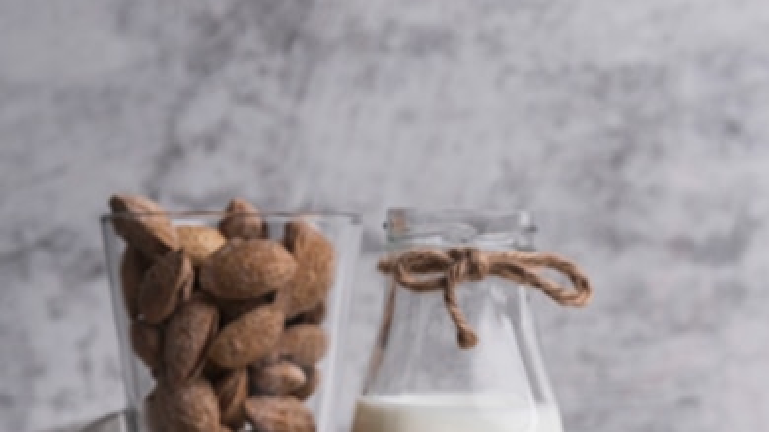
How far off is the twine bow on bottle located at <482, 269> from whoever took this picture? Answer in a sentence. The picture puts the twine bow on bottle located at <482, 269> at a depth of 75.8 cm.
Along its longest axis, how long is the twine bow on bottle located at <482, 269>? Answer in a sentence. Measured along its longest side, the twine bow on bottle located at <482, 269> is about 6.9 cm.
